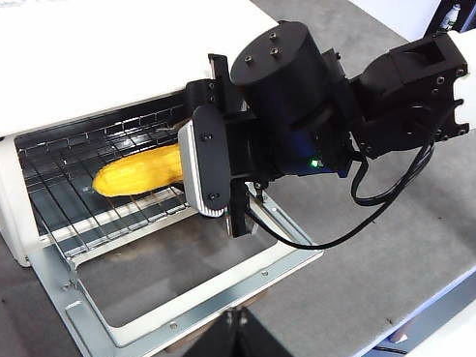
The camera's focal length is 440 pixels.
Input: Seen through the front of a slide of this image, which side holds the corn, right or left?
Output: left
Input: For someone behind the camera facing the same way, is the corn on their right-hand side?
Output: no
